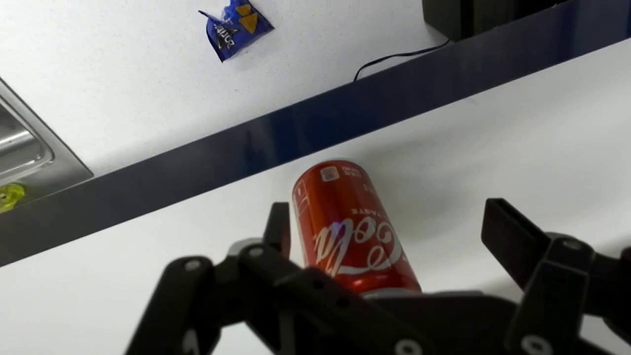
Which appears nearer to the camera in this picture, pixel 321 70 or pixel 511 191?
pixel 511 191

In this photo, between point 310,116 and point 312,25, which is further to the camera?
point 312,25

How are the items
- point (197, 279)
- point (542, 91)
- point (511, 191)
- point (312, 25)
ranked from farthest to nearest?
point (312, 25) > point (511, 191) > point (542, 91) > point (197, 279)

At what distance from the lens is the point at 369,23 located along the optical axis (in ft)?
2.724

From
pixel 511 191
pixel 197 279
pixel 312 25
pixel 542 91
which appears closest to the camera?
pixel 197 279

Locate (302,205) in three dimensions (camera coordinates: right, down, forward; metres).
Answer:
(-0.009, 0.017, 0.224)

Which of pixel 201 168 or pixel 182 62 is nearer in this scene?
pixel 201 168

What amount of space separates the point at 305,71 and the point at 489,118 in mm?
686

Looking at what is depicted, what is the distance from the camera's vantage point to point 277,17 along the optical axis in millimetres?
789

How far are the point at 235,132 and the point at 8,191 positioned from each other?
3.139 feet

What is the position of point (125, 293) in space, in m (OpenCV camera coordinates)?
(-0.153, 0.092, 0.288)

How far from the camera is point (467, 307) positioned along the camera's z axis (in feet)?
0.306

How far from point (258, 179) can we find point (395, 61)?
2.490ft

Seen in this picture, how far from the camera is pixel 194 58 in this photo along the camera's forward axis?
32.18 inches

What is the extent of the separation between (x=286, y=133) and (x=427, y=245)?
160mm

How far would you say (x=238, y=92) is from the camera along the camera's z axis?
0.888 metres

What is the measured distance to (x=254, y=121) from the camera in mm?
291

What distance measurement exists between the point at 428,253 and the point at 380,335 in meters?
0.268

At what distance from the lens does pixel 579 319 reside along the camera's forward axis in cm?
8.1

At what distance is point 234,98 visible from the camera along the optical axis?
0.896 meters

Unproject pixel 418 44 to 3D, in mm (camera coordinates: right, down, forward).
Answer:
(245, -326, 883)

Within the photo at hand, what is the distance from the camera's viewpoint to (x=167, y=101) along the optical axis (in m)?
0.871
